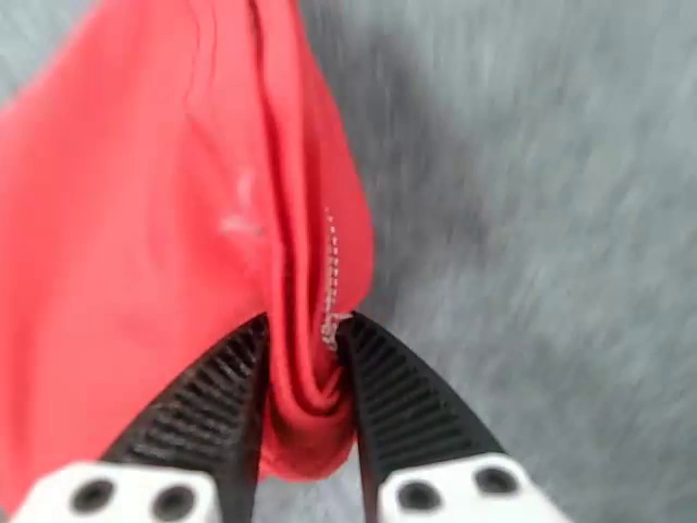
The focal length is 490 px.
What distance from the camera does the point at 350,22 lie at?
0.17m

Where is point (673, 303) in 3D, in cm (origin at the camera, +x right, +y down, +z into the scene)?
(11.2, 1.7, 16.8)

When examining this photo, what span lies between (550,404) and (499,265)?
51 millimetres

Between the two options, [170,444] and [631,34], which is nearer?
[170,444]

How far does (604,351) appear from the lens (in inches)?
6.68

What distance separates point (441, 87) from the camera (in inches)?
6.57

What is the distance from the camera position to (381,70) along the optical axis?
0.17 m

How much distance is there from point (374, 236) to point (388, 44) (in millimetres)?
65

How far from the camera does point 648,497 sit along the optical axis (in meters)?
0.17

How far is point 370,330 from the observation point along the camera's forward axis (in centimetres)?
12.3

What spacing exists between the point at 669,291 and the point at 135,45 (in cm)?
19.4

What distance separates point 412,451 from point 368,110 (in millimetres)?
117

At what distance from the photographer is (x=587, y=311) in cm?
16.9

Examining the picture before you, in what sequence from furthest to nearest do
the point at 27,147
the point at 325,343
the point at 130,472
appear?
the point at 27,147
the point at 325,343
the point at 130,472

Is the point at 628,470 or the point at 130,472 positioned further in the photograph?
the point at 628,470

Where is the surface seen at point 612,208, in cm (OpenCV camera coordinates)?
(9.1, -1.5, 16.7)

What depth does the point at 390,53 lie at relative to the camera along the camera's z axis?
167 mm
